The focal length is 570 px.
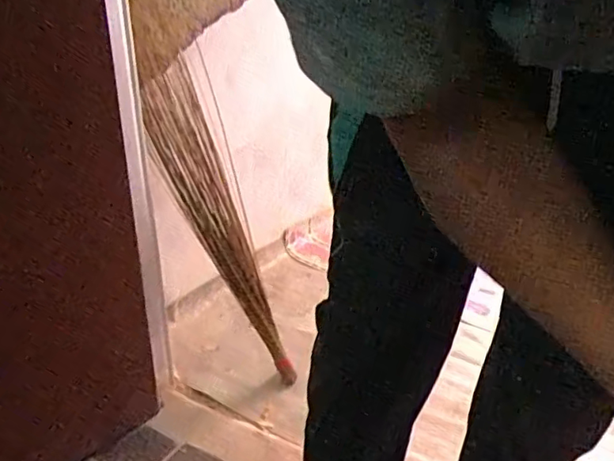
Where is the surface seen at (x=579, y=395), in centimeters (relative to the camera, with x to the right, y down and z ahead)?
(32.1, 19.4, 66.9)

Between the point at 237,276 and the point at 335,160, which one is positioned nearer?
the point at 335,160

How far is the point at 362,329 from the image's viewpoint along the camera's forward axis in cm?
71.5

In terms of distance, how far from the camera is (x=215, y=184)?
1.216 meters

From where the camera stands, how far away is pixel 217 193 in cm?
121.5

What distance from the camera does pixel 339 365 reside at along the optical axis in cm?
73.1

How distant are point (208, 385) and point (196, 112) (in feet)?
1.991

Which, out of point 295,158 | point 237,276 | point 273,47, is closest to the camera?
point 237,276

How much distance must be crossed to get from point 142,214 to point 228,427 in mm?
470

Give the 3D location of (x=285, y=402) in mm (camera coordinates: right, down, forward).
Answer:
(-47, 370, 1221)

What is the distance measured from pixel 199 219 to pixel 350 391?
57.2 cm

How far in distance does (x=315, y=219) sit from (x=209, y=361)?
75.0cm

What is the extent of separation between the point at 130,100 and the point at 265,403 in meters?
0.680

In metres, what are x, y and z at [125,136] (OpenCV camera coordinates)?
(-0.298, -0.154, 0.931)

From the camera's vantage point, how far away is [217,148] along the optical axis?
4.061 ft

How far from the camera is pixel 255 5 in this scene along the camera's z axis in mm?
1527

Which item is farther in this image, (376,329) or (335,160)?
(376,329)

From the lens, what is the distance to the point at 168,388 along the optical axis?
121.4 cm

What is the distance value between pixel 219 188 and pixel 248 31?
517 mm

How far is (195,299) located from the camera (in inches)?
60.05

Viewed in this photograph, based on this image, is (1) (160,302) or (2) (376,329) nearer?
(2) (376,329)

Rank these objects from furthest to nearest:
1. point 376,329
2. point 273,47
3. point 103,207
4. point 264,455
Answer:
point 273,47, point 264,455, point 103,207, point 376,329

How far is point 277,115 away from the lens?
1.642 m
